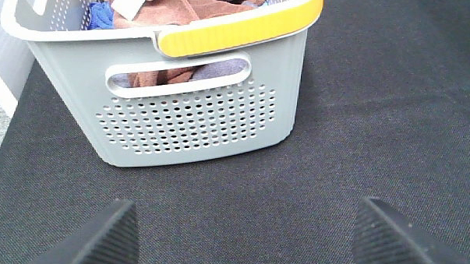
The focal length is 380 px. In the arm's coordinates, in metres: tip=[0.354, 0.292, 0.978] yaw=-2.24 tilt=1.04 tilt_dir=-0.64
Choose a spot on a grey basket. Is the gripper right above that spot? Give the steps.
Grey basket: pixel (192, 120)
Where the gripper would land: below the image
Gap right in the image ≈ -0.056 m
Gap up in the image ≈ 0.189 m
Image right, in the arm's axes = (cos(yaw), sin(yaw)) = (cos(-2.24), sin(-2.24)) = (-0.620, -0.784)
Image up, in the arm's axes = (-sin(yaw), cos(yaw)) = (0.784, -0.620)
Move = gap right × image right + gap up × image up = -0.056 × (-0.620, -0.784) + 0.189 × (0.784, -0.620) = (0.183, -0.073) m
Goal = tip + move = (0.354, 0.292) + (0.183, -0.073) = (0.537, 0.219) m
Length of the move = √(0.183² + (-0.073)²) = 0.197 m
Lined up (within 0.02 m)? 0.197 ≥ 0.02, so no
